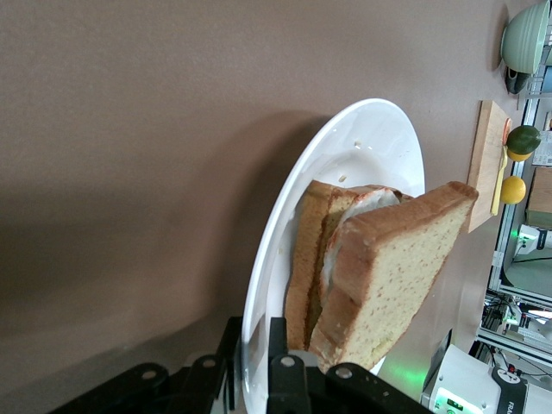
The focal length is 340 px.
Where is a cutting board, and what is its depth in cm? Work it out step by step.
Position in the image: (487, 154)
Edges: (475, 228), (496, 105)
Apparent size = √((496 − 475)² + (228 − 105)²) = 125 px
Physical size ≈ 23.2 cm
Depth = focal length × physical size / apparent size = 340 × 23.2 / 125 = 63.1 cm
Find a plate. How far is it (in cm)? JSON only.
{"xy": [366, 146], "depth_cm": 21.5}
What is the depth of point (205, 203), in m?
0.15
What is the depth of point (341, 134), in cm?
17.9
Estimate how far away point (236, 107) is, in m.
0.15
